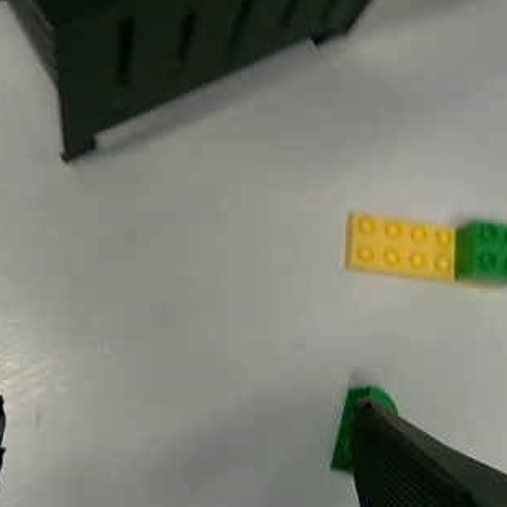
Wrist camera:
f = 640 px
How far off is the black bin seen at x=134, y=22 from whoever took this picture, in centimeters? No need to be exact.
About 25 cm.
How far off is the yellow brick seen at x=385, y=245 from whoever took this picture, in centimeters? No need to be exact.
About 37 cm.
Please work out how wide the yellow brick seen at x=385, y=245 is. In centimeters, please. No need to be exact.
About 3 cm.
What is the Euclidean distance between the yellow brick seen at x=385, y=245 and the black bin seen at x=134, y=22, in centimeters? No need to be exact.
About 19 cm.
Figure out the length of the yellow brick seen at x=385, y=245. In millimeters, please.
About 64 mm.
